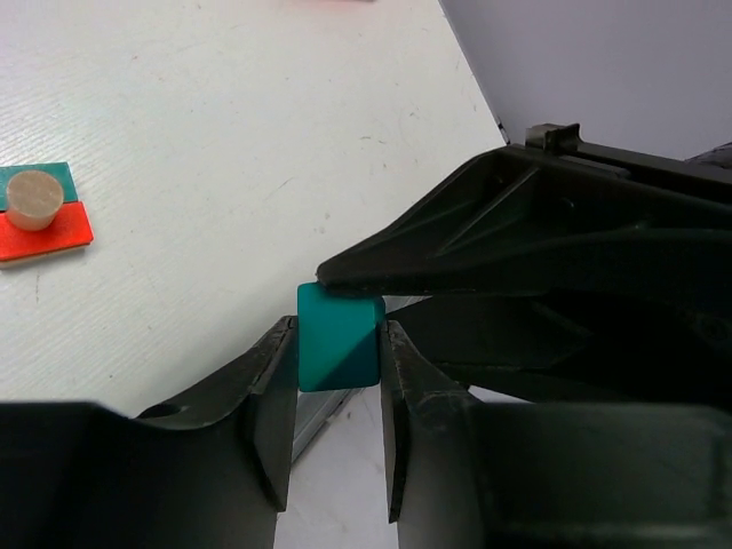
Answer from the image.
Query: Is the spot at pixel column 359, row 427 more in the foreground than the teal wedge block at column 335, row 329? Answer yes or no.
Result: no
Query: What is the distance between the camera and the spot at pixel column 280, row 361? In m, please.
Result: 0.106
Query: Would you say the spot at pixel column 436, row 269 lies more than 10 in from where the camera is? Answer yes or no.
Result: no
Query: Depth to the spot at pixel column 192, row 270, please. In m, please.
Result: 0.353
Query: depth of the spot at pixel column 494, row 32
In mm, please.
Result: 611
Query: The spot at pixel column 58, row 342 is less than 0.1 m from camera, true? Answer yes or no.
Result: no
